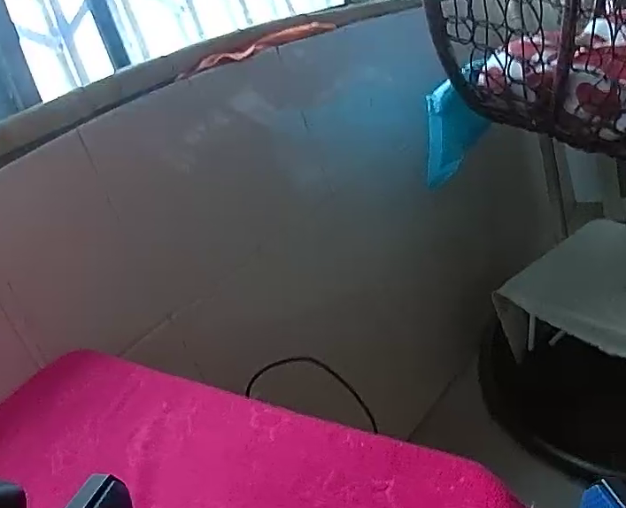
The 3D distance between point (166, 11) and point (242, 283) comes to 23.3 in.
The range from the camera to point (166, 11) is 39.5 in.
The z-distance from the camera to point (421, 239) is 47.9 in.
